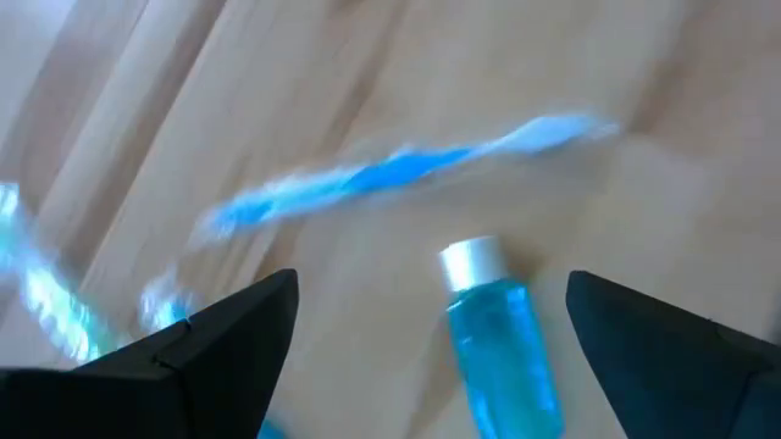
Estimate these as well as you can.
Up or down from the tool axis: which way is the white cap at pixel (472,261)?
down

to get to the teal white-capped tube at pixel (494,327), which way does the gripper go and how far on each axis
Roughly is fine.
0.03 m right, 0.05 m down and 0.05 m forward

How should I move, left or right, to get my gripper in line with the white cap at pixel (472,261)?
right

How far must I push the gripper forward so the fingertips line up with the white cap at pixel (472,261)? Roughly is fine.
0.06 m

